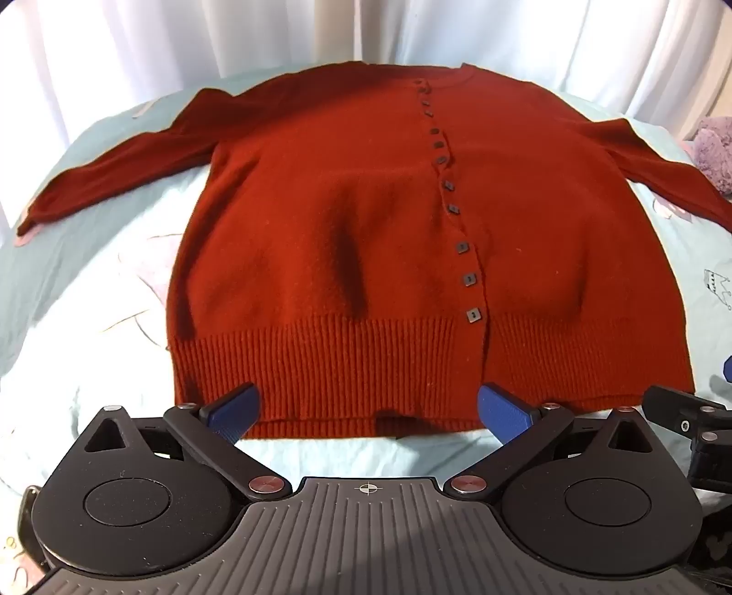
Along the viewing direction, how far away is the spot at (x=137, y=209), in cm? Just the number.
29.5
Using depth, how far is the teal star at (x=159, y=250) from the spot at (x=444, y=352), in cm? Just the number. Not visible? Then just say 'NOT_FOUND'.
NOT_FOUND
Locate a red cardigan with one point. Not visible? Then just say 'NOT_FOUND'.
(x=366, y=219)
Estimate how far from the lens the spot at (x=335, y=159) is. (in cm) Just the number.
27.7
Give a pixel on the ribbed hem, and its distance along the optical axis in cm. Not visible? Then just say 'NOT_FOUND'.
(x=320, y=366), 18.1 centimeters
